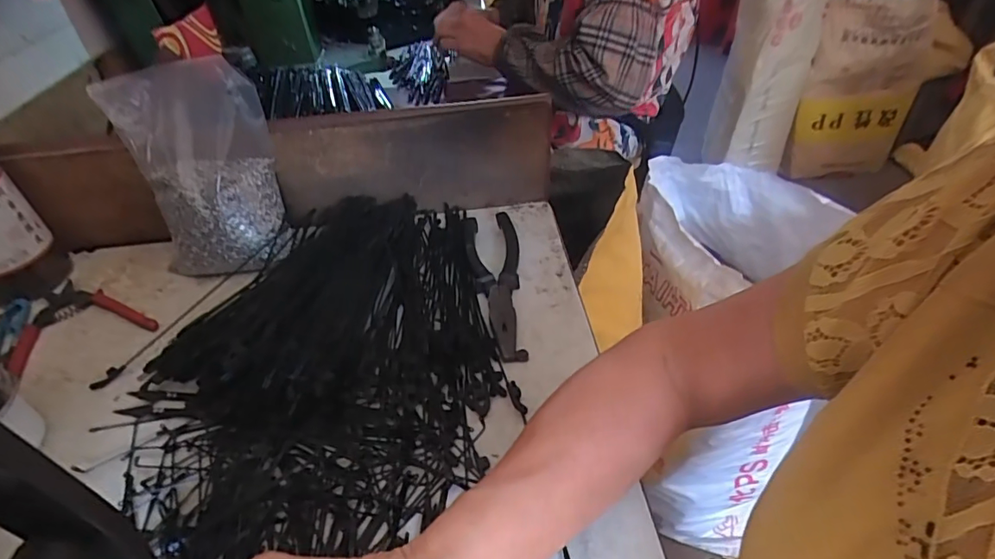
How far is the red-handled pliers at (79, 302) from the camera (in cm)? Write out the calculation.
Edge pixels: (7, 369), (153, 319)
True size across the line of sight ≈ 14.5 cm
Apparent size = √((153 - 7)² + (369 - 319)²) = 154 px
Focal length ≈ 520 px
Distance = focal length · true size / apparent size = 520 · 14.5 / 154 = 49.0 cm
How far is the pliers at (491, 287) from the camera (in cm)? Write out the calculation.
Edge pixels: (496, 214), (520, 362)
True size across the line of sight ≈ 13.8 cm
Apparent size = √((520 - 496)² + (362 - 214)²) = 150 px
Distance = focal length · true size / apparent size = 520 · 13.8 / 150 = 47.8 cm
